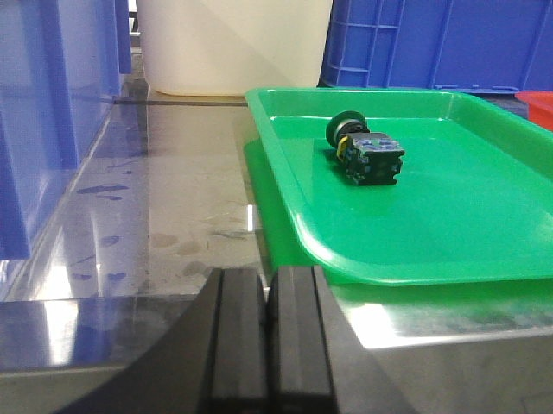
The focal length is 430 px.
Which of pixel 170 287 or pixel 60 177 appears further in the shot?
pixel 60 177

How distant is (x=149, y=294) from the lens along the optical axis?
205 millimetres

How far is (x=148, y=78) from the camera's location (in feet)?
1.667

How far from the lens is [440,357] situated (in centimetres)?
17.4

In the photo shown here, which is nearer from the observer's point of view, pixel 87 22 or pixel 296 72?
pixel 87 22

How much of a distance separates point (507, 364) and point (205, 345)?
0.158 meters

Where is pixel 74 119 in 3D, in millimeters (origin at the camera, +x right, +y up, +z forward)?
(-138, 50, 308)

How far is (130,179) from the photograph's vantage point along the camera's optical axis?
313 mm

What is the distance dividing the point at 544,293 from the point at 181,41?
415mm

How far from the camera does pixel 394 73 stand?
56.5 cm

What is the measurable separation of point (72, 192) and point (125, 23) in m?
0.282

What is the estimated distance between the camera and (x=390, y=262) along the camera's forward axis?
0.794 ft

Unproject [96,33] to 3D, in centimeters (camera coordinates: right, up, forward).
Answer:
(-14.5, 13.3, 36.6)

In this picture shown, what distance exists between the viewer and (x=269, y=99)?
449 mm

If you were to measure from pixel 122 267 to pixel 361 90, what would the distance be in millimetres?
337

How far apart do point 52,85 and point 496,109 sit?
0.398 metres

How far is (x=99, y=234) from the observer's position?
24.9 cm

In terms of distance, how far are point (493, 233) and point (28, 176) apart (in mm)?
278

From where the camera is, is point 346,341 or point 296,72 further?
point 296,72

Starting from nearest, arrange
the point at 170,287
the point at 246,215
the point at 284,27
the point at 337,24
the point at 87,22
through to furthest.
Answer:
the point at 170,287 < the point at 246,215 < the point at 87,22 < the point at 284,27 < the point at 337,24

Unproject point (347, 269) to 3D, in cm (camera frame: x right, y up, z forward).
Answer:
(3.6, -3.5, 18.5)

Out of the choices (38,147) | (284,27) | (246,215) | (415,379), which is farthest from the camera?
(284,27)

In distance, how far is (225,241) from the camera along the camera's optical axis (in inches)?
9.79
